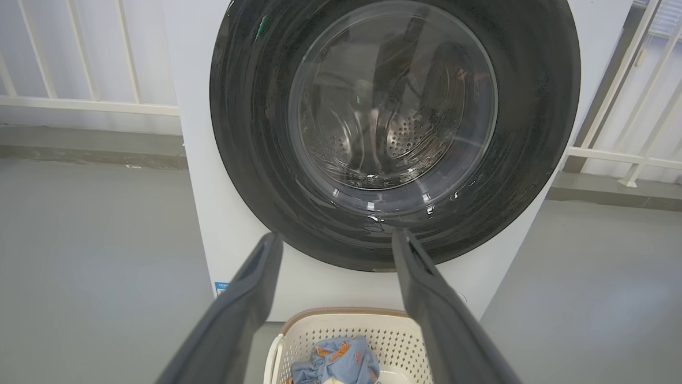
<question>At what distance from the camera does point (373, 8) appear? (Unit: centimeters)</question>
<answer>roughly 33.8 cm</answer>
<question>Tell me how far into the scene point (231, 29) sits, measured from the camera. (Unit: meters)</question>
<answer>roughly 0.315 m</answer>
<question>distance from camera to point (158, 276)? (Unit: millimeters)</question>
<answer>roughly 712 mm</answer>
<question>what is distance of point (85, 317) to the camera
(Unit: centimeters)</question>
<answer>roughly 59.6 cm</answer>
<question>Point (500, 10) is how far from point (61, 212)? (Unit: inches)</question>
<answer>roughly 48.8 in</answer>
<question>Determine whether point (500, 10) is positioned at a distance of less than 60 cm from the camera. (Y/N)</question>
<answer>Y</answer>
